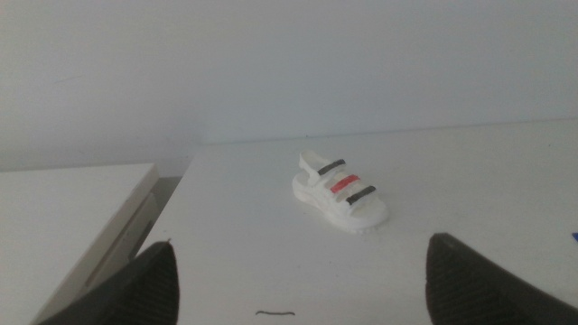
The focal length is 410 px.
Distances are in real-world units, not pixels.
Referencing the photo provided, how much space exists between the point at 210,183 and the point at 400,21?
1.122 ft

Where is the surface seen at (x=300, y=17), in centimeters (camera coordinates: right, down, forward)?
(0.9, -20.5, 56.9)

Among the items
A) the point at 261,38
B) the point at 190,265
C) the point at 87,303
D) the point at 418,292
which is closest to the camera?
the point at 87,303

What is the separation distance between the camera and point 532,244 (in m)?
0.372

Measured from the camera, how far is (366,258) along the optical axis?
14.71 inches

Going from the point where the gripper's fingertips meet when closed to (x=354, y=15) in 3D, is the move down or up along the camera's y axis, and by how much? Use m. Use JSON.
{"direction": "up", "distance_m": 0.234}

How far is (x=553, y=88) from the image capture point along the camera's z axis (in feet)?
1.978

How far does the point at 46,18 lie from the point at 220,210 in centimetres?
39.0

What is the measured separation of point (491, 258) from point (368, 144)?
0.272 metres

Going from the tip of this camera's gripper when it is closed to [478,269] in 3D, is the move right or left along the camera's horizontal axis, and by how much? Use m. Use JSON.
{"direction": "right", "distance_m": 0.037}

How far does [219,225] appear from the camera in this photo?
447mm

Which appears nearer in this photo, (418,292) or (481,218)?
(418,292)

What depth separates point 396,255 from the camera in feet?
1.225

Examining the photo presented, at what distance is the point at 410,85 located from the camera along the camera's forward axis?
610 mm

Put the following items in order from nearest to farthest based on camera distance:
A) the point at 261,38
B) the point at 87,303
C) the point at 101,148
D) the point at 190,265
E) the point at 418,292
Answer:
the point at 87,303
the point at 418,292
the point at 190,265
the point at 261,38
the point at 101,148

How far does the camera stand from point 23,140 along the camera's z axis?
0.682 m

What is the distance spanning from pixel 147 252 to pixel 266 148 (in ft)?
1.704

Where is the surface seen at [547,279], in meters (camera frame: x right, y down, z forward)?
(0.204, 0.092, 0.328)

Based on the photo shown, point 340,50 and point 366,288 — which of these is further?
point 340,50

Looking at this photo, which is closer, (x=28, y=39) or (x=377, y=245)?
(x=377, y=245)

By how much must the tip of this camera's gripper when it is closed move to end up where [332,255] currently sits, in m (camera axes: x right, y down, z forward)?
(0.033, 0.057, 0.263)

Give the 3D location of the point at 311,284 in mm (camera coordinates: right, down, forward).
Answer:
(15, 103, 350)

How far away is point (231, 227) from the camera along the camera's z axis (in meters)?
0.441

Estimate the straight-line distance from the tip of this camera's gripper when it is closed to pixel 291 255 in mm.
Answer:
277

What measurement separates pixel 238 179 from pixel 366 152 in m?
0.182

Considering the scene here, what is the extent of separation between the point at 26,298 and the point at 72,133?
37.5cm

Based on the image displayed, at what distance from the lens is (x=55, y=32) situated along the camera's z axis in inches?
23.35
